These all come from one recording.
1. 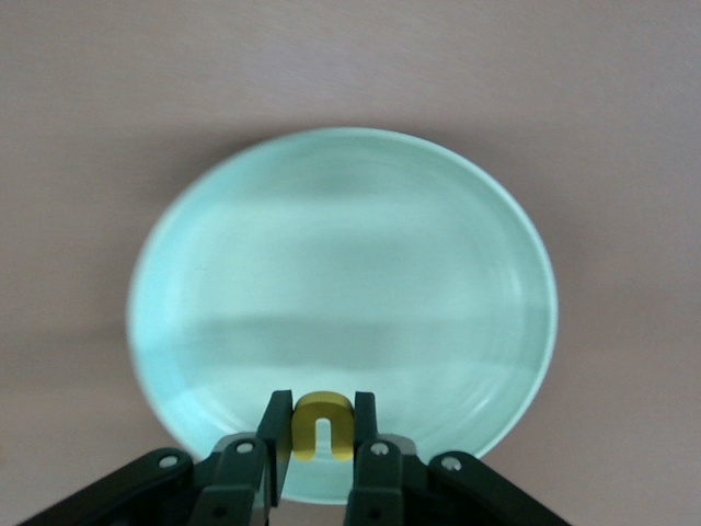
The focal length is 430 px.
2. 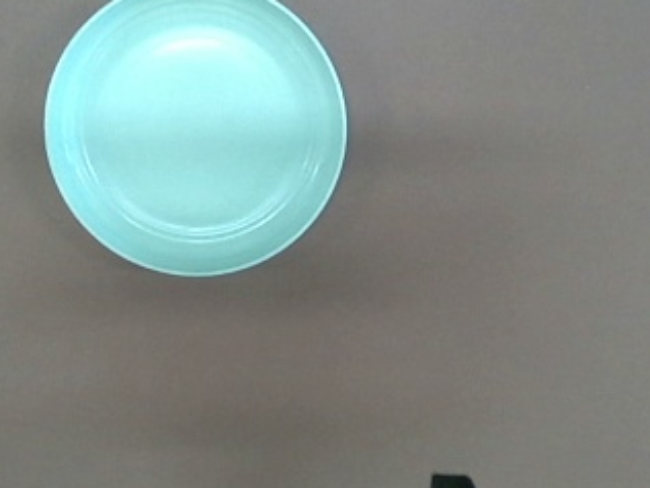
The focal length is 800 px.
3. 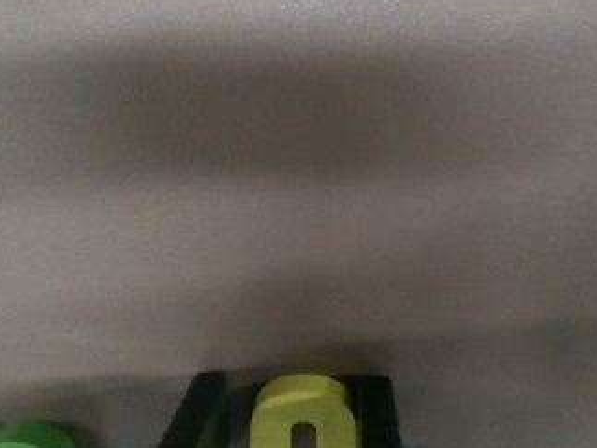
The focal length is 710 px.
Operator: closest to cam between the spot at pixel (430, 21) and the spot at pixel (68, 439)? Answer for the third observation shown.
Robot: the spot at pixel (430, 21)
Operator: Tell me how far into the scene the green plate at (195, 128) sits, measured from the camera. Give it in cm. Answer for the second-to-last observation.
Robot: 53.3 cm
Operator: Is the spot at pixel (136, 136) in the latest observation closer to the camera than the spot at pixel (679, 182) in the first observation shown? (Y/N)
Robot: Y
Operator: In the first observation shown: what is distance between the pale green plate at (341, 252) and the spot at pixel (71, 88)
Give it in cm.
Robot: 13.6 cm
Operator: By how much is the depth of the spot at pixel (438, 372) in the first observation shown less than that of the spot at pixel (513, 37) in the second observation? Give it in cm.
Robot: 31.5 cm
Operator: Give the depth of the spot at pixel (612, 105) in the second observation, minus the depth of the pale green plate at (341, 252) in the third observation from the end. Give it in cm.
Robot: 36.0 cm
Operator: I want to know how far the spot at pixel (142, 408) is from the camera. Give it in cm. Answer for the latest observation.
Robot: 16.4 cm
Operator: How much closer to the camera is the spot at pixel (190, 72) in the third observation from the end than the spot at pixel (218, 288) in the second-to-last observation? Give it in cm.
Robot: 39.3 cm
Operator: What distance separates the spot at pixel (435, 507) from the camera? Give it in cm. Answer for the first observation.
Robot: 10.4 cm
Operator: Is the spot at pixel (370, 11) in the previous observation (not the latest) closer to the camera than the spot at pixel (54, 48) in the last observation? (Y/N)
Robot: N
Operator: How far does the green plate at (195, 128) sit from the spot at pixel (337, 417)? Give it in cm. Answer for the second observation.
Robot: 24.4 cm
